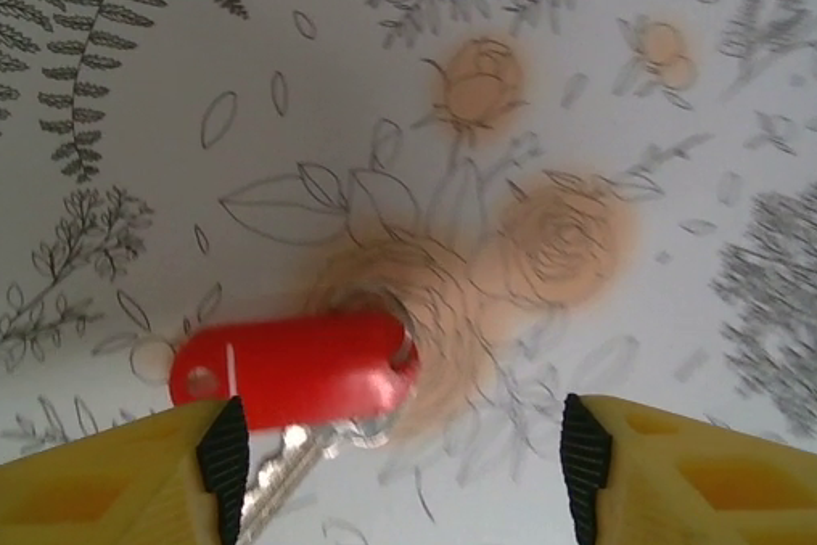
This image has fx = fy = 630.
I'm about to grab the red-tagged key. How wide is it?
21 mm
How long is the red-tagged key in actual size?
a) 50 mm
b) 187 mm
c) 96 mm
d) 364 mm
a
